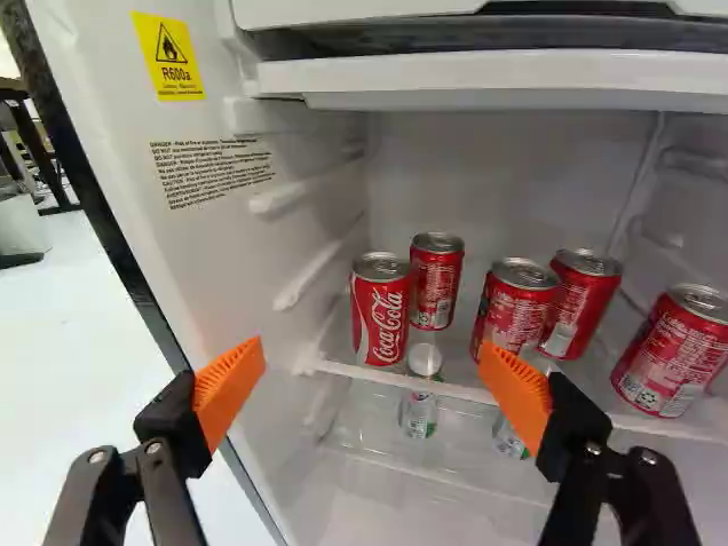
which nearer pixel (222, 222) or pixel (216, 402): pixel (216, 402)
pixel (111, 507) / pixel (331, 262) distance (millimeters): 263
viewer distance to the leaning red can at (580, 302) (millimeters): 233
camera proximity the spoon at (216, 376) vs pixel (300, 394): Not in this picture
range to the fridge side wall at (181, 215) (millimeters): 147
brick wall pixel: No brick wall visible
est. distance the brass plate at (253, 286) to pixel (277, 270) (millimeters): Not in view
